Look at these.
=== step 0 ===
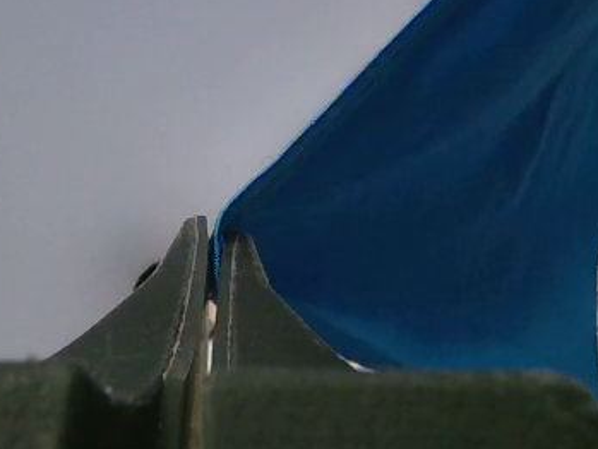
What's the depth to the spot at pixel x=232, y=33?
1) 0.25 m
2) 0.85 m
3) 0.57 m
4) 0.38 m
2
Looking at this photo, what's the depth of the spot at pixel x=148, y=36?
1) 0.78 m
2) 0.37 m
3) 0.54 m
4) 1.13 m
1
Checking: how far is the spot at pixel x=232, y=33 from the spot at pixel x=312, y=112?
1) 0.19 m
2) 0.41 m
1
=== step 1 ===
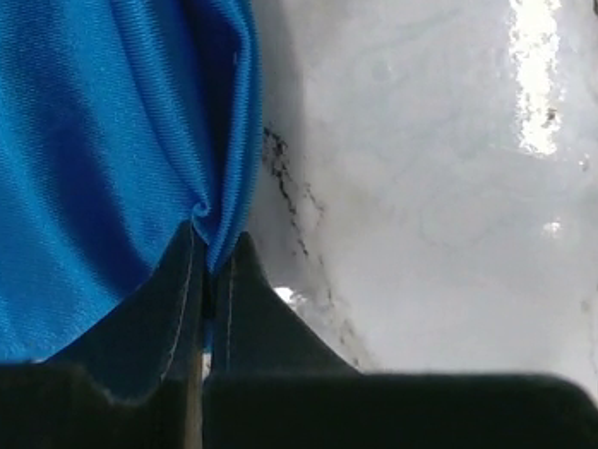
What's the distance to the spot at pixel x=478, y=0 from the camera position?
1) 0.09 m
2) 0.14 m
2
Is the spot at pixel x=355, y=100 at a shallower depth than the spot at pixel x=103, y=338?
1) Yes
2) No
2
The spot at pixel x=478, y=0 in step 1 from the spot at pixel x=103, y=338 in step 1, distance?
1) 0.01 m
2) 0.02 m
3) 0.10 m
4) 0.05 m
3
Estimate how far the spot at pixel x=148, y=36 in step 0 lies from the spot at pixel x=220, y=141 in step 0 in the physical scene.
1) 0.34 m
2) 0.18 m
2
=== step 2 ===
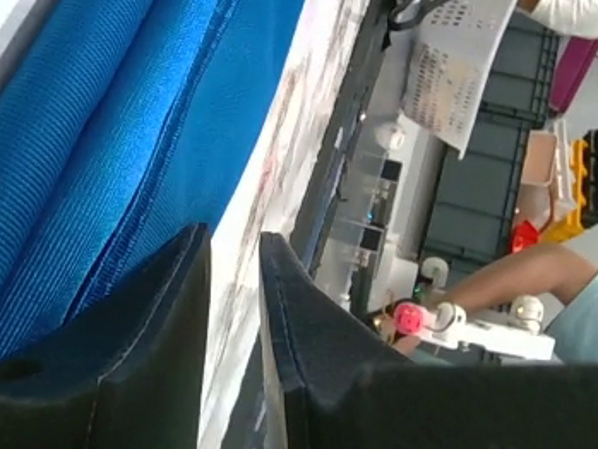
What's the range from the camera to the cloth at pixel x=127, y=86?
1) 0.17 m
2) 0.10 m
2
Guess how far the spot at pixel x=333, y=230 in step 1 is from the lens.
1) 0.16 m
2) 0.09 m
1
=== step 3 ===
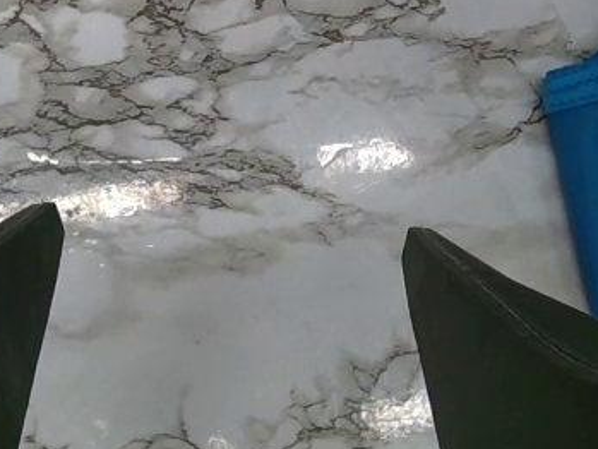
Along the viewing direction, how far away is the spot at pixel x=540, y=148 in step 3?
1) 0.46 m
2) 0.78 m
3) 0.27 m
3
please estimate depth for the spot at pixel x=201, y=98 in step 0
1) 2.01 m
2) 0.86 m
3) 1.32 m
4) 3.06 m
2
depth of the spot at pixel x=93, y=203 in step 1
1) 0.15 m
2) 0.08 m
1
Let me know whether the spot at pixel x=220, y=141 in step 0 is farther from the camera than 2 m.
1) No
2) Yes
1
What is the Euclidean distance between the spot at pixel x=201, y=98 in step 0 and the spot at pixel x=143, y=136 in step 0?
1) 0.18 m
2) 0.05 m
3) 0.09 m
3
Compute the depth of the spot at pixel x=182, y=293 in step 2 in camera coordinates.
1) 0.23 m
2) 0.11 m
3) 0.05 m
2
